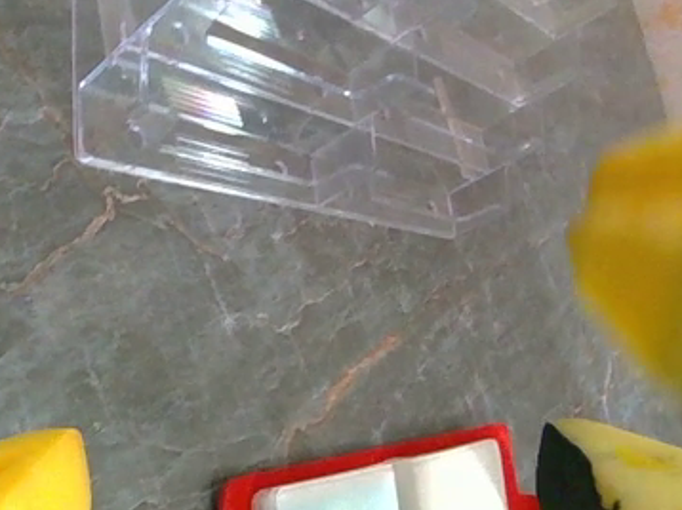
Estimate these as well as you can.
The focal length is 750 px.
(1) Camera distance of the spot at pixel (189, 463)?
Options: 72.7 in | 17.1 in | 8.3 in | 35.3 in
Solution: 8.3 in
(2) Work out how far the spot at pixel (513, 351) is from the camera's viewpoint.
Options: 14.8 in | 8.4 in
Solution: 14.8 in
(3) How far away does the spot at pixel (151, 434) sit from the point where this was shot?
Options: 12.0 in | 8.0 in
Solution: 8.0 in
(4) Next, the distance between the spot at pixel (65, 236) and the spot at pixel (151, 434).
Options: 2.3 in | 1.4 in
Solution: 2.3 in
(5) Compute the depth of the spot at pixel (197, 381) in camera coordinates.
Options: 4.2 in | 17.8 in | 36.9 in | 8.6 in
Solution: 8.6 in
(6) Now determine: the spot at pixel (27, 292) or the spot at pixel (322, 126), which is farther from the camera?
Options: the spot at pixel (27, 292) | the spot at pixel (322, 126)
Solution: the spot at pixel (322, 126)
